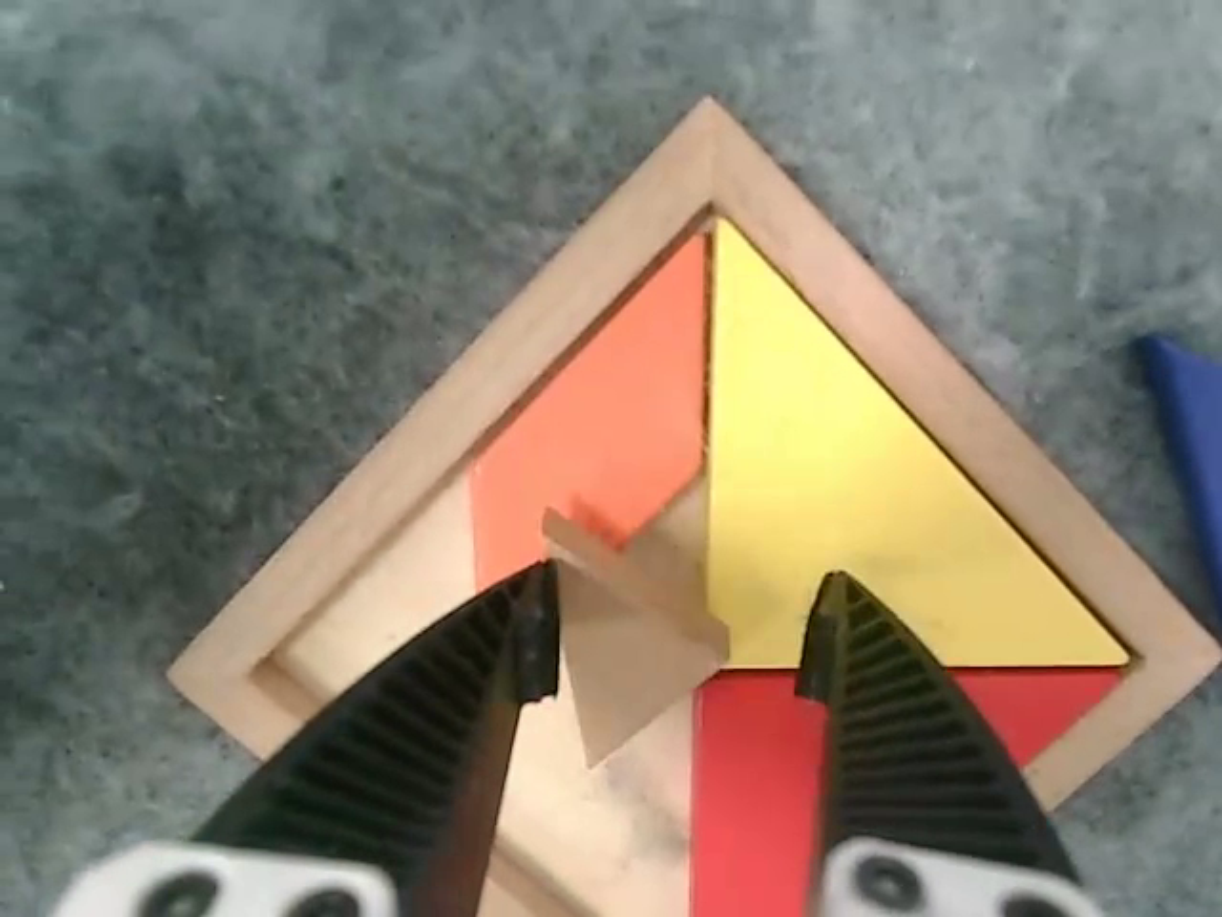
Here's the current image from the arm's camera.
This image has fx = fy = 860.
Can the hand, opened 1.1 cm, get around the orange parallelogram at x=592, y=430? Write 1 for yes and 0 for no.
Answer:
0
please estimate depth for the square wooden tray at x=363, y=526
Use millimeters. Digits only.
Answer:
136
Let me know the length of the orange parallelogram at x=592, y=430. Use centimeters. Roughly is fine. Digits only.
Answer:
5
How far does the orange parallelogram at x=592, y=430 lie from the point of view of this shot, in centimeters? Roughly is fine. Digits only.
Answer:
13
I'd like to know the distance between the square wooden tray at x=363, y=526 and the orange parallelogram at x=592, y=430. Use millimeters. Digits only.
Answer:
39
